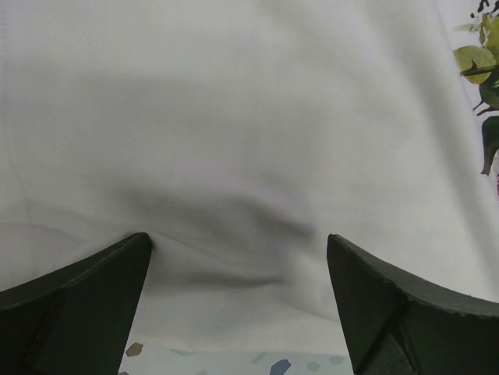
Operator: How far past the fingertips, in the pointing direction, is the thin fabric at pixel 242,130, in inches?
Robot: about 1.6 inches
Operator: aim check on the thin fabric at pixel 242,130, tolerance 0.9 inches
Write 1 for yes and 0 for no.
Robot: 0
